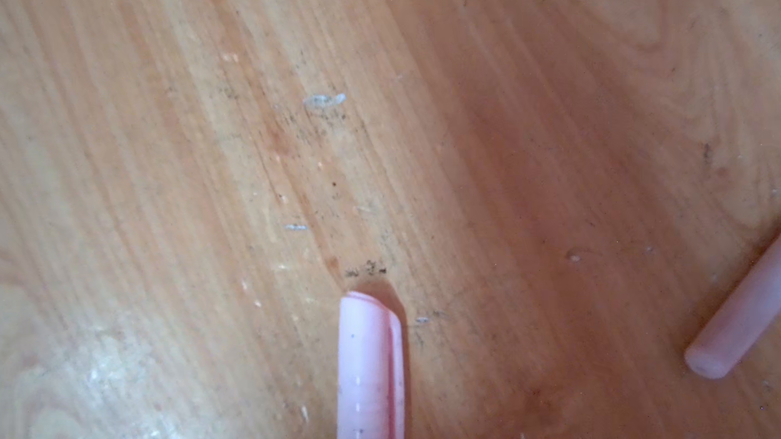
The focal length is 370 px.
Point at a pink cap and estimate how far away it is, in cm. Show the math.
Pixel: (370, 392)
Opposite edges: (337, 426), (404, 426)
Size in pixels = 404 - 337 = 67 px
Real size ~ 1.8 cm
Depth = focal length * real size / size in pixels = 370 * 1.8 / 67 = 9.9 cm
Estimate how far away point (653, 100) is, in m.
0.122
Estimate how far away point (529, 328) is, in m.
0.109
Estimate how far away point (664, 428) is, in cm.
10.9
